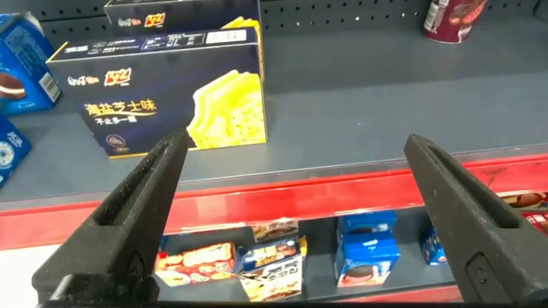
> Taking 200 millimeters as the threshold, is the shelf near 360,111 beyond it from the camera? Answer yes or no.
Yes.
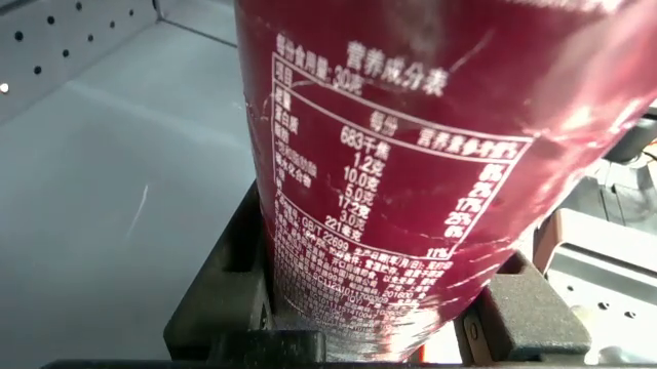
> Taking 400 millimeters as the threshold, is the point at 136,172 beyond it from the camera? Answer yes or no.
No.
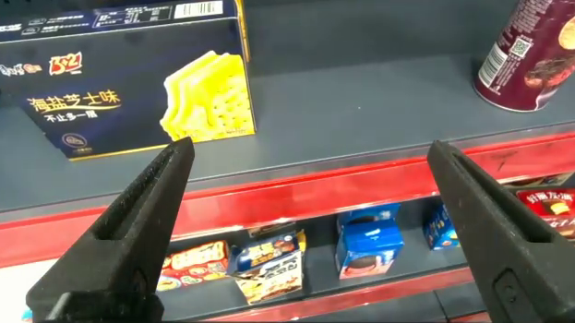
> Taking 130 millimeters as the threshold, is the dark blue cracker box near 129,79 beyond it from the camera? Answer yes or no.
Yes.
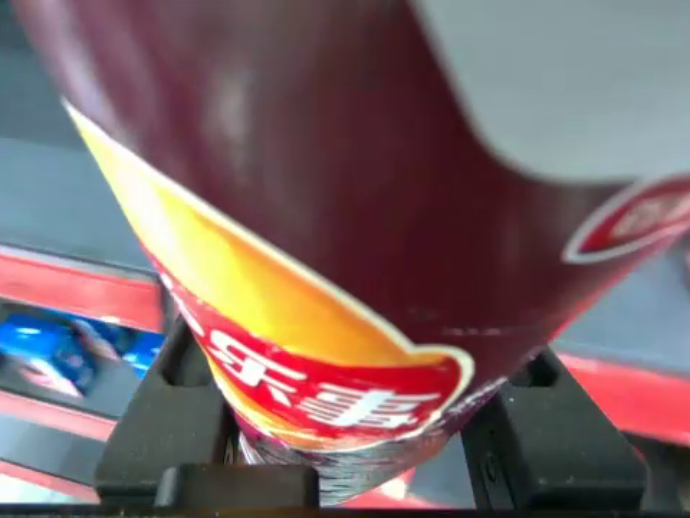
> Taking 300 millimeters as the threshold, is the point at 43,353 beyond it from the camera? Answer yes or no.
Yes.
